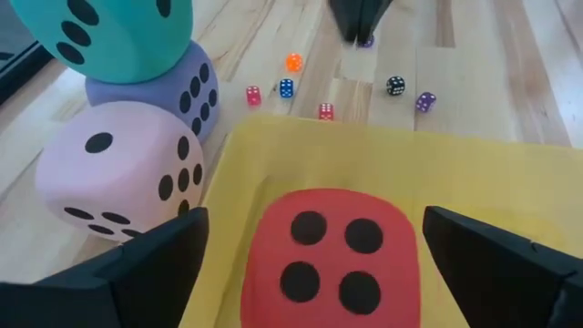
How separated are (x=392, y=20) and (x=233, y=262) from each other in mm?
358

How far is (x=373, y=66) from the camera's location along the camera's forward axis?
0.335 m

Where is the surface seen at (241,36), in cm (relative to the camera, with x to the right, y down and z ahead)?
(-6.7, -16.9, 38.3)

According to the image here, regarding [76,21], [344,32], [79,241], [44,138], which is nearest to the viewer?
[344,32]

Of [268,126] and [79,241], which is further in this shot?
[79,241]

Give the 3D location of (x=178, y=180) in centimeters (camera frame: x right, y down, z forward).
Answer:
(-8.0, 1.0, 20.6)

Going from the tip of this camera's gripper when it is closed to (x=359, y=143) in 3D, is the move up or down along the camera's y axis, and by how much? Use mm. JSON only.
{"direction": "up", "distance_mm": 36}

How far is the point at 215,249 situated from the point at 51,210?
0.352 ft

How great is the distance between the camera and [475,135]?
0.899ft

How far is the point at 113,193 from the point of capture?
172 mm

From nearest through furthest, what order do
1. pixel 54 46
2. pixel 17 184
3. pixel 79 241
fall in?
pixel 54 46
pixel 79 241
pixel 17 184

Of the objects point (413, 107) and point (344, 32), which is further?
point (413, 107)

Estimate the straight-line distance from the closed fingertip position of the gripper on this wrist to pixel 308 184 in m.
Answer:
0.141

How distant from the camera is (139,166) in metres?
0.179

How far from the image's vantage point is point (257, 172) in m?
0.247

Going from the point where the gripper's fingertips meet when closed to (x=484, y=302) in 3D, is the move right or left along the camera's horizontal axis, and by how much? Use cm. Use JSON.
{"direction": "right", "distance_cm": 4.1}

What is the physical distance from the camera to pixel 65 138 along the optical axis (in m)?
0.190

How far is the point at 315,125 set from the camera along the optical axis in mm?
206

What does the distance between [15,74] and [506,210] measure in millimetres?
528

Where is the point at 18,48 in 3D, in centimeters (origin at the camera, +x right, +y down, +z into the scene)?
(-34.4, -14.8, 36.6)

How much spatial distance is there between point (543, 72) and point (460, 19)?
0.399 feet

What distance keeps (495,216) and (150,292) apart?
24.9 cm

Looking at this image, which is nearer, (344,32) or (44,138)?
(344,32)

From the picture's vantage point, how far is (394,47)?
1.156 ft

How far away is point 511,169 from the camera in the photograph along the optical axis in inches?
7.91

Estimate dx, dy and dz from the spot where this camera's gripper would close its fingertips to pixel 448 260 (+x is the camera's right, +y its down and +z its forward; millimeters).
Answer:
(39, 11, -17)

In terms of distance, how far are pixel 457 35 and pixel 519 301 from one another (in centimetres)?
38.2
